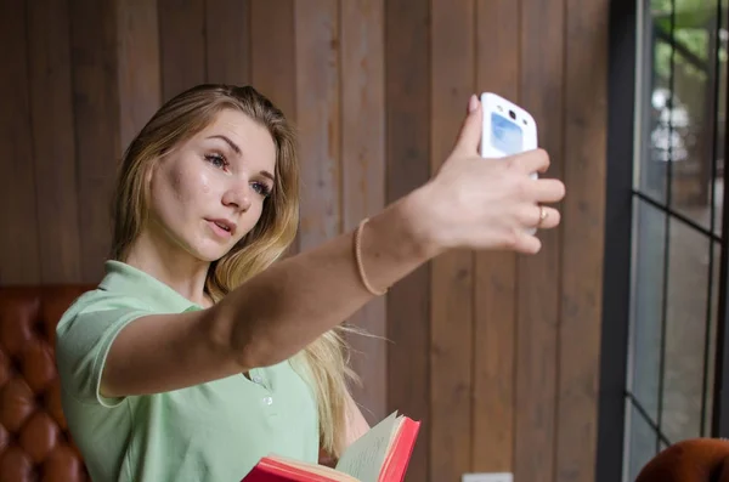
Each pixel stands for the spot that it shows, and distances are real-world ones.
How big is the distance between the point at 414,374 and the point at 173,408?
5.25ft

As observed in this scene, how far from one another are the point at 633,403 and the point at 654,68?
977 mm

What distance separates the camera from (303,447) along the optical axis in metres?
1.25

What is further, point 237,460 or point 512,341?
point 512,341

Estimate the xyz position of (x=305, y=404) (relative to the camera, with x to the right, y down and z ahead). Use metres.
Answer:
(-0.08, 0.24, 1.29)

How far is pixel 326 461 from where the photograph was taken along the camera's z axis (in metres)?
1.93

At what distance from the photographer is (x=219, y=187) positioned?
1151 mm

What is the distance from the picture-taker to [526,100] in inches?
99.3

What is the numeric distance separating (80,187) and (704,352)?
5.45ft

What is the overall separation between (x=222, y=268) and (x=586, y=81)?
1545 millimetres

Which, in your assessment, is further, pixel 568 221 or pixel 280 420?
pixel 568 221

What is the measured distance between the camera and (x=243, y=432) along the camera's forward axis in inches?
44.4

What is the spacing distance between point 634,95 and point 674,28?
320mm

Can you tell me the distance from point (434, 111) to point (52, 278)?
116 cm

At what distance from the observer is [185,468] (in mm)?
1090

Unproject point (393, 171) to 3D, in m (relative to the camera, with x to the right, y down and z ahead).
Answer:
(0.08, -0.20, 2.53)

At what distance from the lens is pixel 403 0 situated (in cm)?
248

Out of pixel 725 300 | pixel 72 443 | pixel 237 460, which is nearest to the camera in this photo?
pixel 237 460

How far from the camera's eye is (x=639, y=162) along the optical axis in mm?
2586

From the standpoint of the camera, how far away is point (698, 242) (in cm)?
209

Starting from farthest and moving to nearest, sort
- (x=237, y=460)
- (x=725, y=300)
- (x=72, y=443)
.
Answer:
(x=72, y=443) → (x=725, y=300) → (x=237, y=460)

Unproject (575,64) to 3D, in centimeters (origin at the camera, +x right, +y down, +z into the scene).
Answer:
(59, -50, 253)

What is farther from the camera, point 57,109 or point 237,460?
point 57,109
